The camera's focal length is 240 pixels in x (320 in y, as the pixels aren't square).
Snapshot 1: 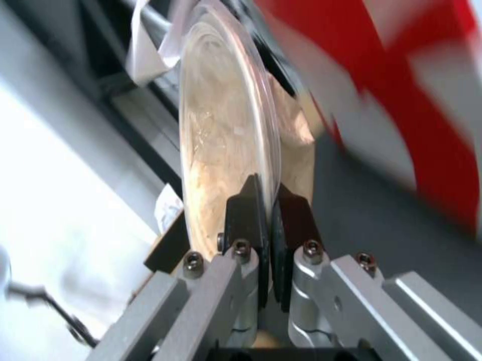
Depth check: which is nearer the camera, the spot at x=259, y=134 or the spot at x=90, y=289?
The spot at x=259, y=134
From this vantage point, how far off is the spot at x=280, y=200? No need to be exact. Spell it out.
One hundred fourteen millimetres
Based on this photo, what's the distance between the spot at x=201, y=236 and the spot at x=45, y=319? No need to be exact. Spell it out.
Nine hundred fifty-six millimetres
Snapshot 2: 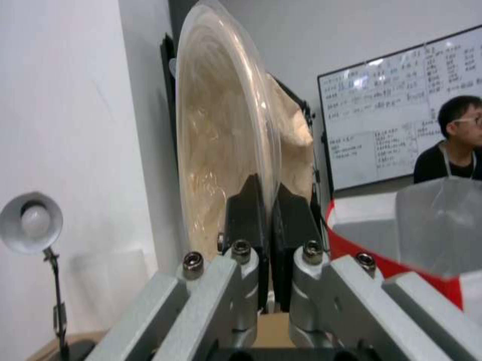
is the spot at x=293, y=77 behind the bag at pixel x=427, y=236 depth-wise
Yep
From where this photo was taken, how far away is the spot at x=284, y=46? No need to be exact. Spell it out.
Two thousand five hundred seventeen millimetres
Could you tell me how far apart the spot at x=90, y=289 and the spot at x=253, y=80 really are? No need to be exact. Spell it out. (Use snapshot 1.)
Nine hundred twenty-nine millimetres
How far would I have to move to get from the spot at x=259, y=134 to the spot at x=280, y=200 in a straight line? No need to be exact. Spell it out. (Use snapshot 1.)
Twenty-seven millimetres
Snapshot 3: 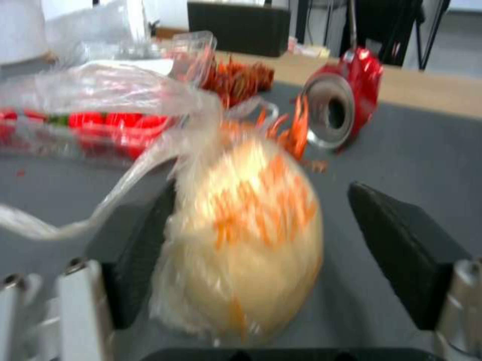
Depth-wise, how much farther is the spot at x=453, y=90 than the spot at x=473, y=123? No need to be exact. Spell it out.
One hundred twenty-two millimetres
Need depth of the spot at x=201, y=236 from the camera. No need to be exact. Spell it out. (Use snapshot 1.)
Two hundred six millimetres
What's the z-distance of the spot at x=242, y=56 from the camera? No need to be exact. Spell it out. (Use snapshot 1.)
One hundred twenty-seven millimetres
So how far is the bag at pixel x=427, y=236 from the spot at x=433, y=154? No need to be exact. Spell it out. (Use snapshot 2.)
One thousand five hundred ninety-seven millimetres
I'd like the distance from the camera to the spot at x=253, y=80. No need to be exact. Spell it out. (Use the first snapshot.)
One hundred twenty-four millimetres
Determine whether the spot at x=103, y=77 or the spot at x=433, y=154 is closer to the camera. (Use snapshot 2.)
The spot at x=103, y=77
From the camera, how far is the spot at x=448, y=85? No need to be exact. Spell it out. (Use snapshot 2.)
Two thousand one hundred sixty-six millimetres
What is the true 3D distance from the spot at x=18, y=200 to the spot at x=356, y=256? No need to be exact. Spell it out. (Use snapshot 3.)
Two hundred twenty-four millimetres
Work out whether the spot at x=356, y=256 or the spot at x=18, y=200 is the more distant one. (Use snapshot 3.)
The spot at x=18, y=200
